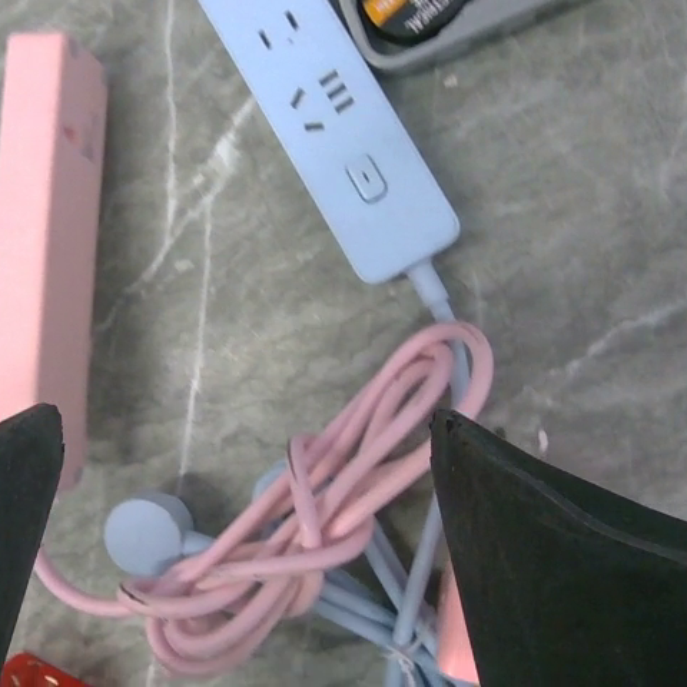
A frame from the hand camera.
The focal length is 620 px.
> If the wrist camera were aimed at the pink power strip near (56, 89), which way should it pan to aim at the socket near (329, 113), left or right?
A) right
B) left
A) right
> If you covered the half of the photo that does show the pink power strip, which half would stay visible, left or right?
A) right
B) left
A) right
